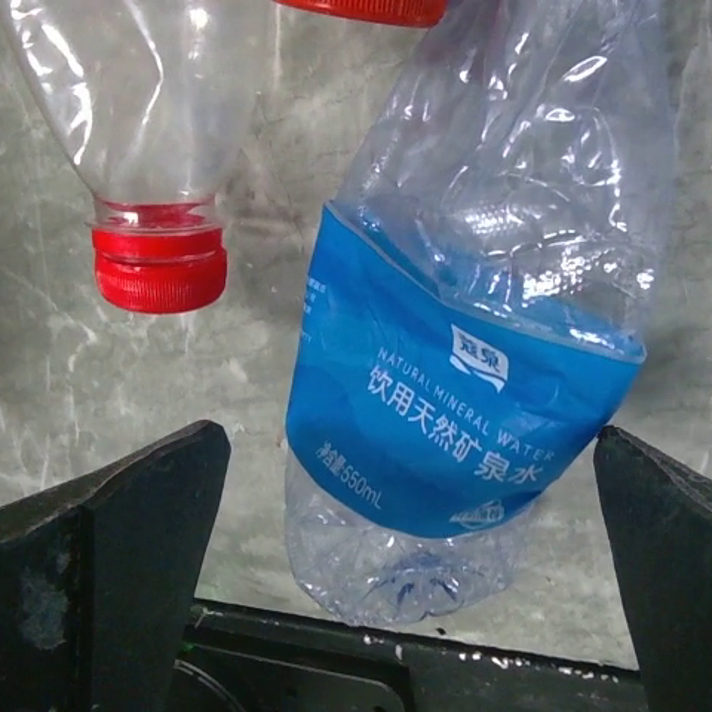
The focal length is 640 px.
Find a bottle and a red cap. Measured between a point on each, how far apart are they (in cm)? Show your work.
Bottle: at (141, 67), depth ≈ 13.2 cm
Red cap: at (159, 270), depth ≈ 15.2 cm
Offset in the image plane ≈ 4.0 cm
Depth offset = 15.2 - 13.2 = 2.0 cm
Total distance = √(offset in the image plane² + depth offset²) = √(4.0² + 2.0²) = 4.5 cm
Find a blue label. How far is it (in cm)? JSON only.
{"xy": [447, 408], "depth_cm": 14.1}
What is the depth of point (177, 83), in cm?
13.5
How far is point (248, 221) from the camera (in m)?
0.191
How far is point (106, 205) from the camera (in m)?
0.151
